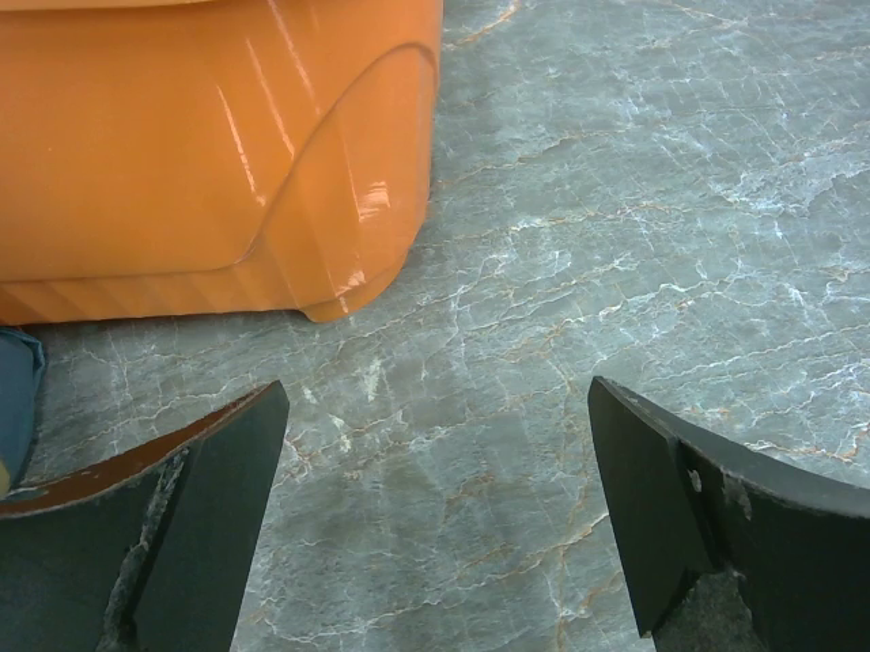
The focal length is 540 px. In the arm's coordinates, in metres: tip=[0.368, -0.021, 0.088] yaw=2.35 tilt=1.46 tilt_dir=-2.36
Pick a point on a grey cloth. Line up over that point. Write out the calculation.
Grey cloth: at (22, 356)
Spot straight below the gripper: (440, 479)
Error right in the image ≈ -0.166 m
Error up in the image ≈ 0.041 m
Image right, in the arm's axes = (cos(yaw), sin(yaw)) = (cos(2.35), sin(2.35)) = (-0.703, 0.711)
Image up, in the arm's axes = (-sin(yaw), cos(yaw)) = (-0.711, -0.703)
Move = error right × image right + error up × image up = -0.166 × (-0.703, 0.711) + 0.041 × (-0.711, -0.703) = (0.088, -0.147) m
Target = tip + move = (0.368, -0.021) + (0.088, -0.147) = (0.456, -0.168) m
Length of the move = √(0.088² + (-0.147)²) = 0.171 m
Lined up before moving (within 0.02 m)? 0.171 ≥ 0.02, so no
